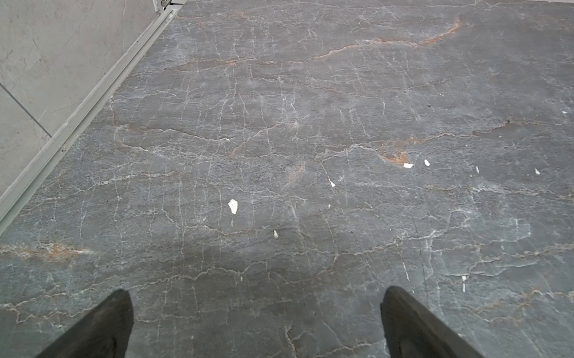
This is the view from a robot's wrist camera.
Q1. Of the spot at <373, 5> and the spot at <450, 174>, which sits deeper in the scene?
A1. the spot at <373, 5>

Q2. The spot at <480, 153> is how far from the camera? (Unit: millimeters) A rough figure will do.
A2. 206 mm

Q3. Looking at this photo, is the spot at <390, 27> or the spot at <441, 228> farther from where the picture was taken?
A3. the spot at <390, 27>

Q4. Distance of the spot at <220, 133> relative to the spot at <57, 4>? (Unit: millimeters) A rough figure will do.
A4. 231 mm

